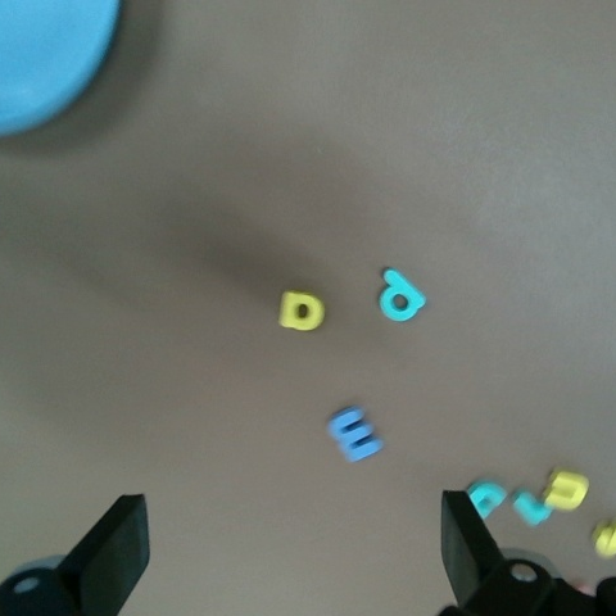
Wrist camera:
Question: Find: distance between gripper tips and the blue plate at [0, 64]. I need it in mm. A rough figure will do. Reply in plain English.
Answer: Distance from the fingertips to the blue plate at [0, 64]: 309 mm.

